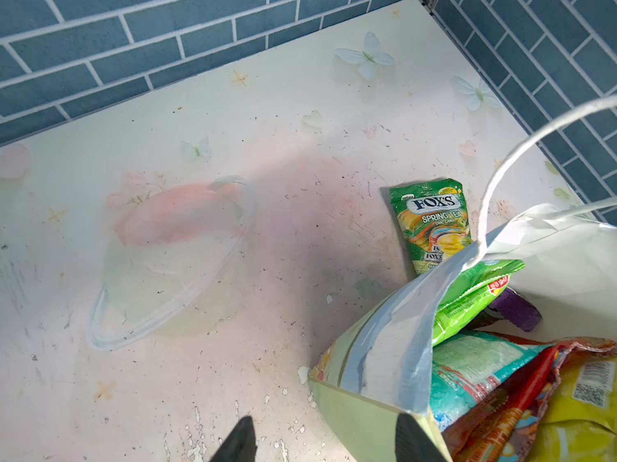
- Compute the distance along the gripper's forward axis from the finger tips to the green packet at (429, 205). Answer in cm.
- 36.0 cm
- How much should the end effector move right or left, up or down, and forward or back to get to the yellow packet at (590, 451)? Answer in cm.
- 17.5 cm to the right, then 9.7 cm down, then 4.7 cm forward
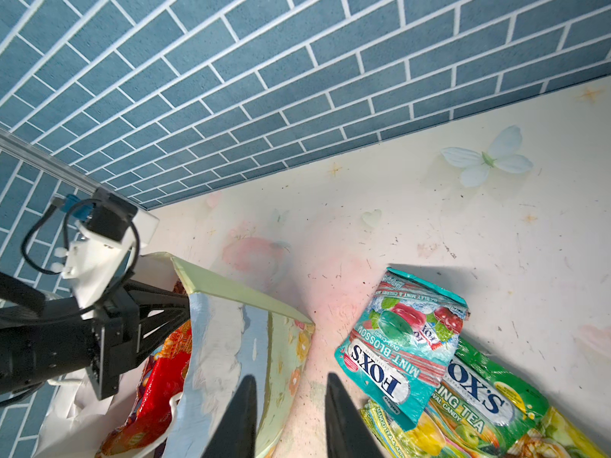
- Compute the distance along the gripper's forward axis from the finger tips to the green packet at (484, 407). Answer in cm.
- 11.7 cm
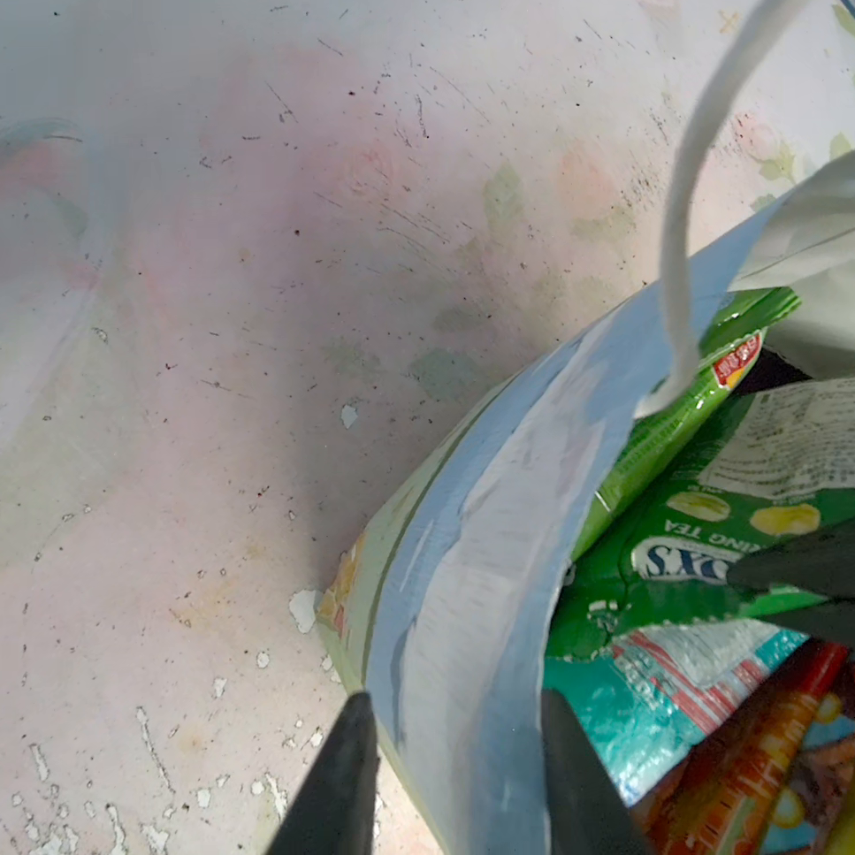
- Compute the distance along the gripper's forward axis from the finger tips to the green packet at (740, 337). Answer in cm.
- 12.0 cm
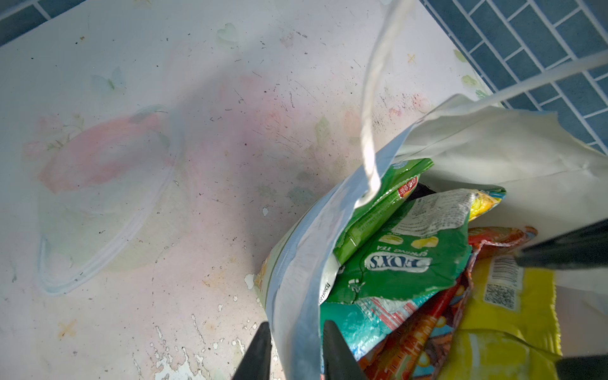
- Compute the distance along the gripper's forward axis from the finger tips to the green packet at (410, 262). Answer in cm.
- 6.5 cm
